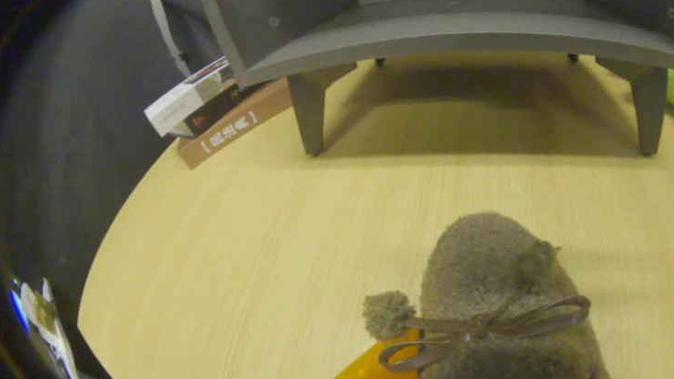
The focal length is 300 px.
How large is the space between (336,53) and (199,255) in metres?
0.247

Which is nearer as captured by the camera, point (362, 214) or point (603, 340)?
point (603, 340)

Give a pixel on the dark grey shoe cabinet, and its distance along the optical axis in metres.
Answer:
[460,7], 0.219 metres

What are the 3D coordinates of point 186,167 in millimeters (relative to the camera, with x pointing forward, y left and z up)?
(463, 259, 45)

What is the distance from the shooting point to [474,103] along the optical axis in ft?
1.022

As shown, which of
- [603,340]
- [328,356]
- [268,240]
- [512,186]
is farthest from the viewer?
[268,240]

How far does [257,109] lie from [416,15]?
0.284 meters

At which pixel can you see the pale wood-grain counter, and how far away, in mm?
[248, 237], 277 mm

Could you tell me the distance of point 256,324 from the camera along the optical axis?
0.199m

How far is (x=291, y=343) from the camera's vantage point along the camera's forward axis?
0.581ft

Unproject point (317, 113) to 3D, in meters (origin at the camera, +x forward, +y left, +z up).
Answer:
(0.296, 0.023, 0.086)

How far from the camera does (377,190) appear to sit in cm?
26.0

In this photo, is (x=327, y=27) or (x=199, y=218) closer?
(x=327, y=27)

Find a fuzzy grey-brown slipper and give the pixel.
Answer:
[499,302]

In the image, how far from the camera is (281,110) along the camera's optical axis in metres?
0.451

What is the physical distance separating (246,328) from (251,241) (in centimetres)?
9.5

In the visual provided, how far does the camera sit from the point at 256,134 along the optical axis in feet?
1.409

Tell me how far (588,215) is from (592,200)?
0.069ft

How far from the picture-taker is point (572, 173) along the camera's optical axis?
7.79 inches

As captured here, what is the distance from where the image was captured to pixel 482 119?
0.943 feet
